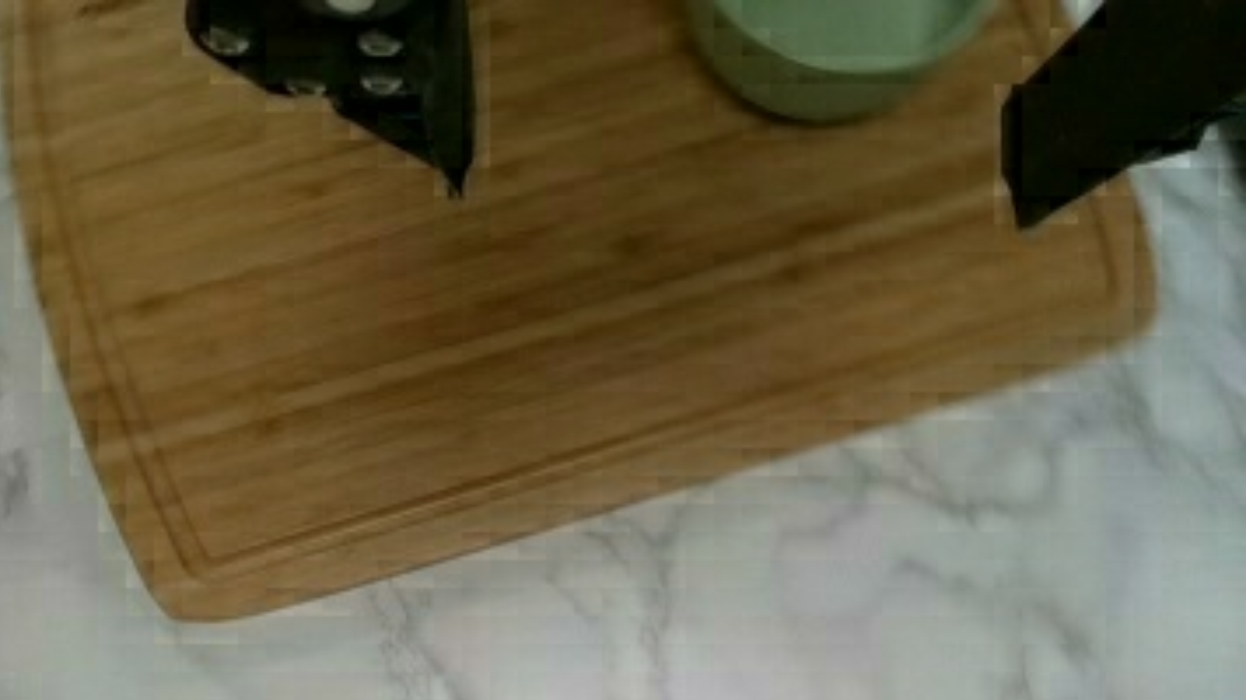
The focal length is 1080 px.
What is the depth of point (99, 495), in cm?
42.0
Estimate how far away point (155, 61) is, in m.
0.436
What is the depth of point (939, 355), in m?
0.417
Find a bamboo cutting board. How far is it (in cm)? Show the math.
Location: (393, 376)
Opposite edges: (47, 309), (1149, 309)
Apparent span = 1149 - 47 = 1102 px
Actual span ~ 42.7 cm
Depth = focal length * actual span / apparent span = 1080 * 42.7 / 1102 = 41.8 cm
